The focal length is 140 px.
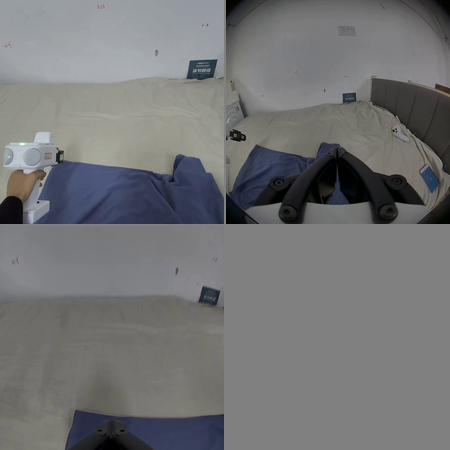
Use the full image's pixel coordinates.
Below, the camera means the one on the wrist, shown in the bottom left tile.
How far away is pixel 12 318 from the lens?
0.55 m

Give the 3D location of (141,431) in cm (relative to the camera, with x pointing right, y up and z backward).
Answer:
(5.2, -16.0, -20.3)

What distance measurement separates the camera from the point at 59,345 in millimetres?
387

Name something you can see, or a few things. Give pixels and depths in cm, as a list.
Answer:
- shirt (195, 443): 17.7 cm

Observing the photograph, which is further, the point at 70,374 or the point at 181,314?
the point at 181,314

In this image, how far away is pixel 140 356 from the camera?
14.20 inches

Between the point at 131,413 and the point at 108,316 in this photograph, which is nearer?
the point at 131,413

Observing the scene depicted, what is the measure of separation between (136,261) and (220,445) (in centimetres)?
85.6

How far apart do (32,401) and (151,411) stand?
23.9 centimetres

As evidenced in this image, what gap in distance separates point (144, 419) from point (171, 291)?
827mm

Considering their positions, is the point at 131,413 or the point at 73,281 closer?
the point at 131,413

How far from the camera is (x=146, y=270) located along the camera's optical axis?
0.76 m

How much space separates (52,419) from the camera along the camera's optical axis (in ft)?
0.69

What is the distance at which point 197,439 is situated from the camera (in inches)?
7.18

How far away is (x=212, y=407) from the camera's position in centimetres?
23.4

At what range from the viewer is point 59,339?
0.41 meters

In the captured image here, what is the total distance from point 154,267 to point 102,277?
0.31 m

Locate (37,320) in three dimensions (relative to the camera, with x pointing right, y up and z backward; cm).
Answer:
(-29.7, 7.9, -51.8)
